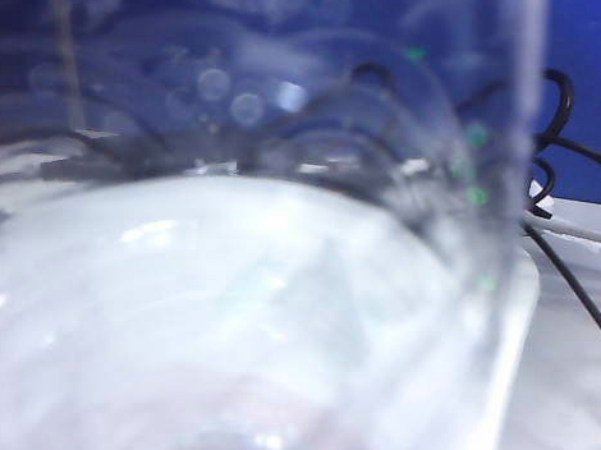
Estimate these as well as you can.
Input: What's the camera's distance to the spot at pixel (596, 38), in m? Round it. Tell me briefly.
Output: The depth is 0.34 m.
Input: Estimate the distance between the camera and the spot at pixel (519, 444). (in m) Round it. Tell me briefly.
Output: Around 0.23 m.
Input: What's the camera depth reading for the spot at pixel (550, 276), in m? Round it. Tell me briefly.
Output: Depth: 0.32 m.
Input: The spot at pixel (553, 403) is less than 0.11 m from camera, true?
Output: no
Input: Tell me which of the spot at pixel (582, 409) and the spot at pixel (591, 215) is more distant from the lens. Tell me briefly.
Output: It would be the spot at pixel (591, 215).
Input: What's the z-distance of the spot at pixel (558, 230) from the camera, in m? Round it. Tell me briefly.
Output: 0.35 m from the camera.
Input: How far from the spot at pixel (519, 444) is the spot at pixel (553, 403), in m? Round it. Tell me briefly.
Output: 0.03 m or so.
